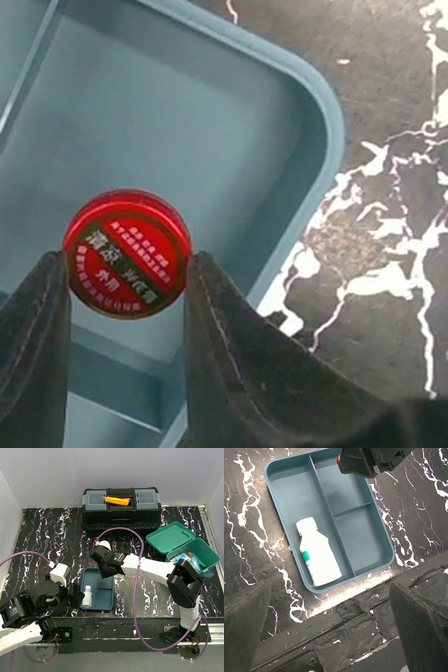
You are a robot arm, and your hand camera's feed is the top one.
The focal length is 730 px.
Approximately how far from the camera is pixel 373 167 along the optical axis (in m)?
0.210

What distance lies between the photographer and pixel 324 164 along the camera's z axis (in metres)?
0.177

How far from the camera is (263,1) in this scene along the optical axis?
0.624 ft

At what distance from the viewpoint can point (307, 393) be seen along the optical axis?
0.266 ft

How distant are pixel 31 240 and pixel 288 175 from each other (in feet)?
0.251

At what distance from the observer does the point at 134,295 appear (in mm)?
146

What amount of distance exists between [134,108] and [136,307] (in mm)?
71

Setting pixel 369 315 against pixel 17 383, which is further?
pixel 369 315

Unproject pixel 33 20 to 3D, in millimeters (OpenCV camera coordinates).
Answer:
(-51, -54, 187)

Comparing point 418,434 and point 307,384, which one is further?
point 307,384

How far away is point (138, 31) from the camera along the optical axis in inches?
7.49

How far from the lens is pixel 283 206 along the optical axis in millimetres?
193

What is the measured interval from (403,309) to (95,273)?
11.5 centimetres

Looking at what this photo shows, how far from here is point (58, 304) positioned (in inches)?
4.47

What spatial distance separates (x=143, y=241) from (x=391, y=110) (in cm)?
9.3

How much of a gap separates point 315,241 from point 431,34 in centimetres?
6.5

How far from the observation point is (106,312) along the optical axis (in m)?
0.147

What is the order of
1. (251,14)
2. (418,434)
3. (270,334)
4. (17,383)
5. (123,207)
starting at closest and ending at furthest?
(418,434) → (17,383) → (270,334) → (123,207) → (251,14)

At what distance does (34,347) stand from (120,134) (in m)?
0.115

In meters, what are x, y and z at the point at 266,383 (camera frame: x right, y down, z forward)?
(0.004, 0.018, 0.085)

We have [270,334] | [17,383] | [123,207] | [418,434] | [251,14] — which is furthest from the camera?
[251,14]

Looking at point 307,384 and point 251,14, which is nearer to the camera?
point 307,384

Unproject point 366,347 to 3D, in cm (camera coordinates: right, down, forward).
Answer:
(4.2, 3.7, 23.1)
